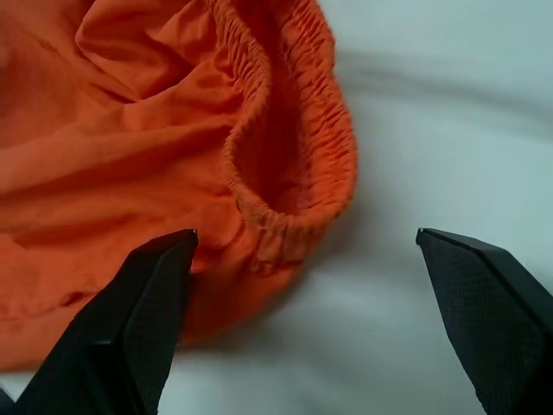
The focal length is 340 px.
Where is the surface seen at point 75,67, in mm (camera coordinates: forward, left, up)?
(137, 80, 58)

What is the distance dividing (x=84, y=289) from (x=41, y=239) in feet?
0.089

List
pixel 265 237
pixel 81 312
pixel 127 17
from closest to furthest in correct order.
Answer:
pixel 81 312, pixel 265 237, pixel 127 17

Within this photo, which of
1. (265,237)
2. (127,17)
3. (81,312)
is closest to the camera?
(81,312)

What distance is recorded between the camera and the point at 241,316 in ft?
0.312

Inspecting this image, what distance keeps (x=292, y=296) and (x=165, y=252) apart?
0.050 meters

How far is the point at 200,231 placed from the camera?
10.4cm

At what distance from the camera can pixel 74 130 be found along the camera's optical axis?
0.114 metres

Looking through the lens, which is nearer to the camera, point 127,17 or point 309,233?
point 309,233

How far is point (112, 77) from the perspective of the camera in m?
0.131

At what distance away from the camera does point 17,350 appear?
0.331ft

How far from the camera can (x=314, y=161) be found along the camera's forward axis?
0.100 meters

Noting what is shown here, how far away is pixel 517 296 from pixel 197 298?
0.248 feet

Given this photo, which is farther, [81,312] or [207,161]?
[207,161]

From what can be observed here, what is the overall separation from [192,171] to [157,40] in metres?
0.057

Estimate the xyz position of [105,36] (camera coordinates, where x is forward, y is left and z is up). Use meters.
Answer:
(0.129, 0.064, 0.066)

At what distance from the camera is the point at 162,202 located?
11.2 cm

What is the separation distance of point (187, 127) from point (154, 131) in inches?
0.43

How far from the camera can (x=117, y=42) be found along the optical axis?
0.129 metres

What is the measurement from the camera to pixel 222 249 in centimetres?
10.0

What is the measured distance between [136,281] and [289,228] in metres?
0.036

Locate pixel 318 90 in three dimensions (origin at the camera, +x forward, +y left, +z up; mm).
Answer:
(100, -14, 35)
